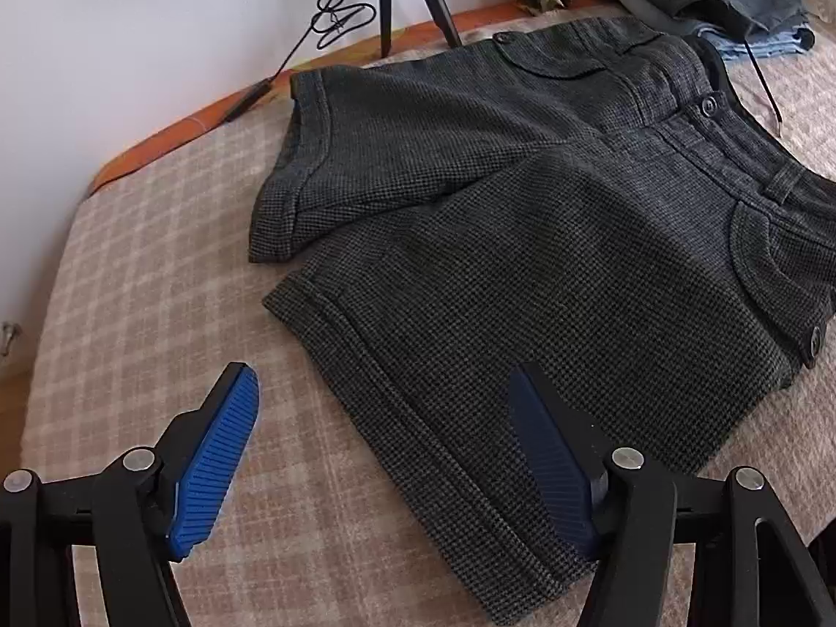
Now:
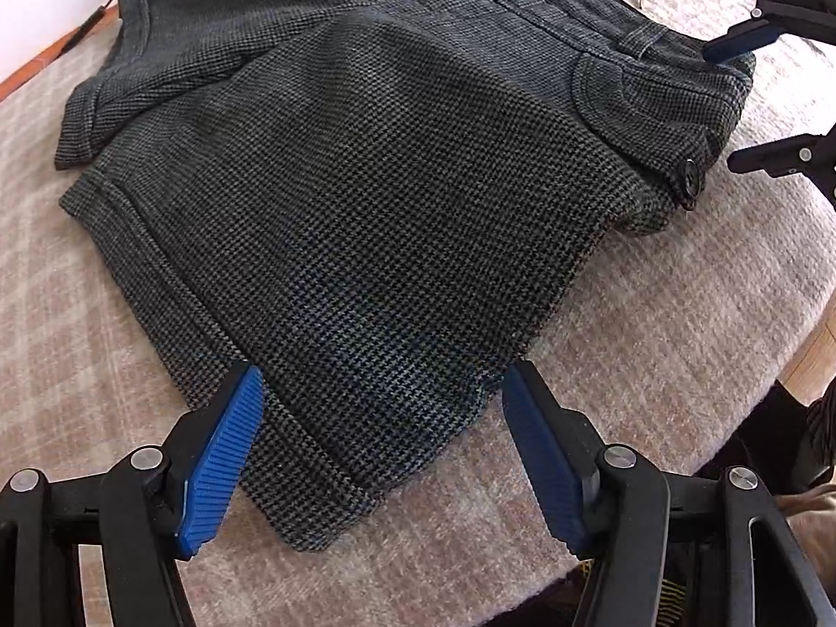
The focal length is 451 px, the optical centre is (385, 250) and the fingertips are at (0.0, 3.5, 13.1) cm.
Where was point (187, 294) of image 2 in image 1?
[414, 417]
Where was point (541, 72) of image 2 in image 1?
[705, 224]
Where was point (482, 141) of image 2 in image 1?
[669, 311]
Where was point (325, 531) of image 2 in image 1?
[524, 611]
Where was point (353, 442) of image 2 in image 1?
[555, 548]
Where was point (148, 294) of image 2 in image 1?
[372, 411]
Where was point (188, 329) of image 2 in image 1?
[415, 448]
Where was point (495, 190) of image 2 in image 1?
[679, 359]
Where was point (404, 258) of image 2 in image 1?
[605, 408]
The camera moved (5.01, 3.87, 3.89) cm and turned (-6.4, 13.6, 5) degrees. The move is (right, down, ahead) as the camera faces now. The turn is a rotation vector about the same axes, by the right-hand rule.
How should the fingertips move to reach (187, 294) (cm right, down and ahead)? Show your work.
Match in image 1: (414, 417)
Lens distortion: too large to triangulate
Estimated depth ≈ 16.7 cm
Right of the camera ≈ -7.9 cm
Down from the camera ≈ 1.7 cm
From the fingertips = (right, down, depth) − fingertips = (-7.9, 1.7, 16.7) − (0.0, 3.5, 13.1) = (-7.9, -1.8, 3.6) cm
Would the fingertips close on that exact spot? no
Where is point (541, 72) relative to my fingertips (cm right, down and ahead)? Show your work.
Match in image 1: (705, 224)
Lens distortion: too large to triangulate
Estimated depth ≈ 21.8 cm
Right of the camera ≈ 8.4 cm
Down from the camera ≈ -9.5 cm
From the fingertips = (right, down, depth) − fingertips = (8.4, -9.5, 21.8) − (0.0, 3.5, 13.1) = (8.4, -13.0, 8.7) cm
Would the fingertips close on that exact spot? no
